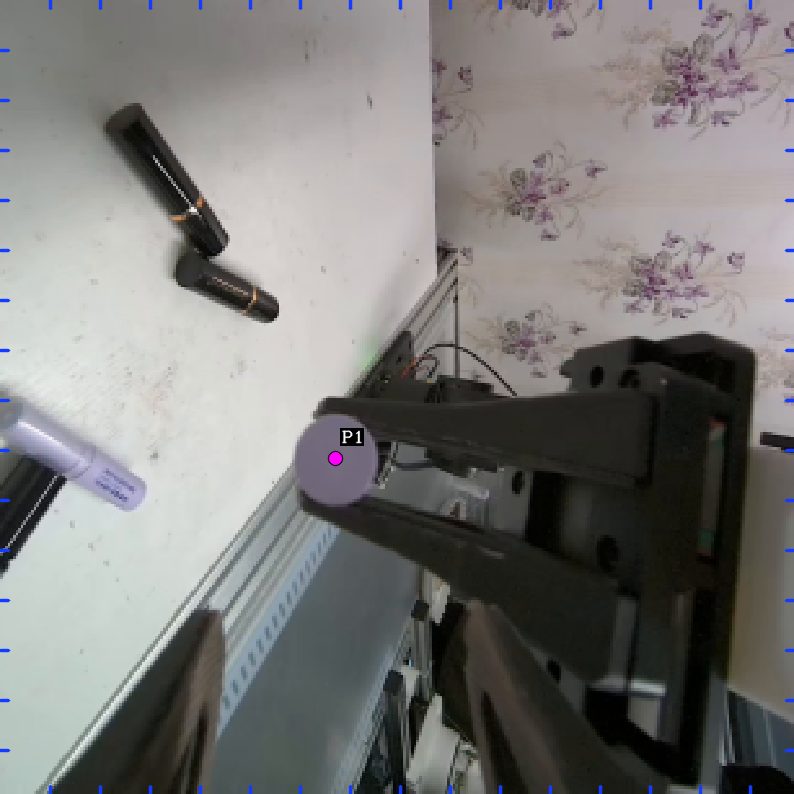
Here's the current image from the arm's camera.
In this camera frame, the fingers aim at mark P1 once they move up.
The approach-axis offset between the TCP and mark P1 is 1.6 cm.
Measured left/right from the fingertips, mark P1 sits 0.3 cm left.
